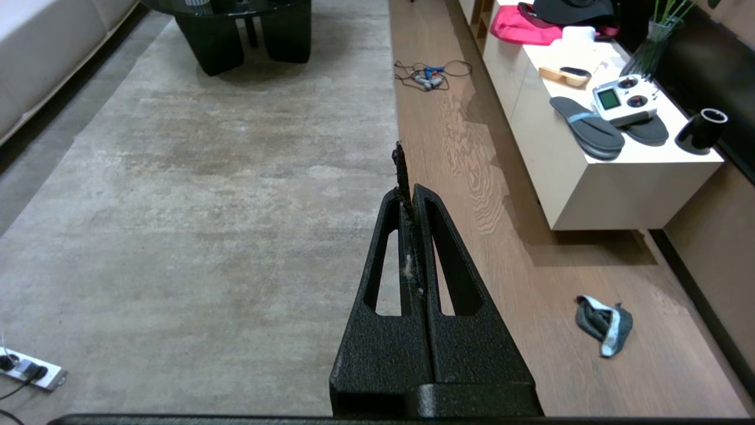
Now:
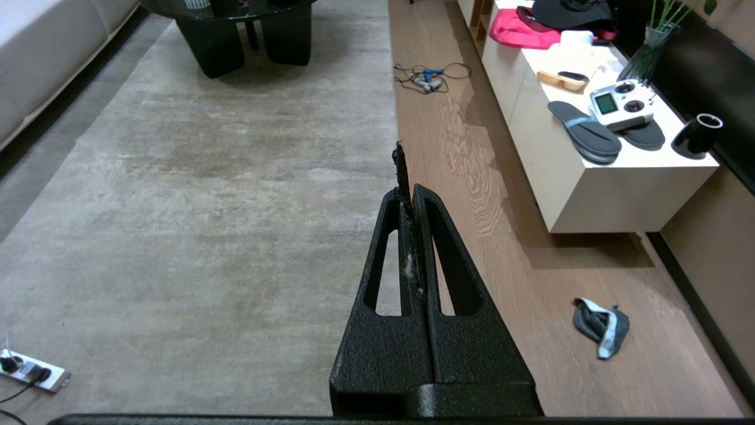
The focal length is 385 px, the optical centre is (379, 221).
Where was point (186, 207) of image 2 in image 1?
[185, 204]
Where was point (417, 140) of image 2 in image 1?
[418, 137]
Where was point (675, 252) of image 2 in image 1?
[678, 250]
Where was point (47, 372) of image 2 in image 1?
[43, 370]
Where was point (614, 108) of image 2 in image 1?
[617, 104]
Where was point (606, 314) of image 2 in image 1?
[609, 312]
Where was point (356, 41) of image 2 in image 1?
[356, 39]
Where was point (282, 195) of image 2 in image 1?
[282, 193]
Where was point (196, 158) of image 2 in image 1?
[195, 155]
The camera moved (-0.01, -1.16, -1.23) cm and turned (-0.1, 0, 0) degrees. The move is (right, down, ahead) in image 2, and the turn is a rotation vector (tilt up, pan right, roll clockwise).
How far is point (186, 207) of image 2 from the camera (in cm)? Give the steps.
In image 1: (185, 204)
Lens distortion: small
Without the rotation = (185, 204) rotated by (0.1, 0, 0) degrees = (185, 203)
Disparity in y = 203 - 207 = -4 px, too small to triangulate
Estimated depth: about 144.5 cm
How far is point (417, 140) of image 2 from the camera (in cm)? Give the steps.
In image 1: (418, 137)
Lens distortion: small
Without the rotation = (418, 137) rotated by (0.1, 0, 0) degrees = (418, 136)
Disparity in y = 136 - 140 = -4 px, too small to triangulate
Estimated depth: about 172.3 cm
